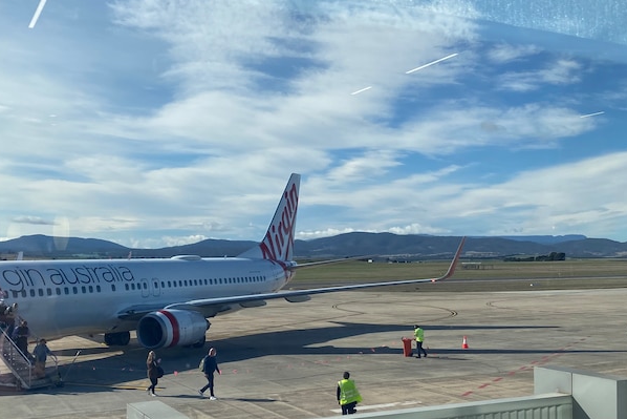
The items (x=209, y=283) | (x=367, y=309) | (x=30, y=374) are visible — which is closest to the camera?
(x=30, y=374)

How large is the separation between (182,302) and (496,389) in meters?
15.8

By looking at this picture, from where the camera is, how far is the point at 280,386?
804 inches

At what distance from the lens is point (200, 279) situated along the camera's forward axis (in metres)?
34.5

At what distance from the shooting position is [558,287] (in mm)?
77741

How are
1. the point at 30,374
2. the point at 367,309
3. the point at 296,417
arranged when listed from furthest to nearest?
the point at 367,309 > the point at 30,374 > the point at 296,417

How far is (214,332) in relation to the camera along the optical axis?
3708cm

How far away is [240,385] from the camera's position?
20694 millimetres

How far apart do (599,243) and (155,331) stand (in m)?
53.5

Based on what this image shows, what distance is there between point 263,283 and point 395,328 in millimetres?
8230

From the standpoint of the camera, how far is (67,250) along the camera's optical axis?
71.1ft

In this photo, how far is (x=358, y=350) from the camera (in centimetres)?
2926

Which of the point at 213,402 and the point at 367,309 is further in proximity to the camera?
the point at 367,309

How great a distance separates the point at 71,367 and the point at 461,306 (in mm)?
36933

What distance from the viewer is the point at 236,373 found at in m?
23.1

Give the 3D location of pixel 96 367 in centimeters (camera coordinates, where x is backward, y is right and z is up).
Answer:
(-2480, -821, -597)

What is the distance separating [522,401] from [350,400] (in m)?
7.26

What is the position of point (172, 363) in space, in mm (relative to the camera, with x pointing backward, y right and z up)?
(-25528, -5455, -5975)

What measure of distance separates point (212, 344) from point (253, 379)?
1020 cm

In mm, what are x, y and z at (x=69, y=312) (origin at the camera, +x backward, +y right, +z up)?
(-25752, -9598, -4051)

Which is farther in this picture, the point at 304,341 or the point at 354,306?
the point at 354,306

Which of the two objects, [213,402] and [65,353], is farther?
[65,353]

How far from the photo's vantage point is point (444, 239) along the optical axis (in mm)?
58051
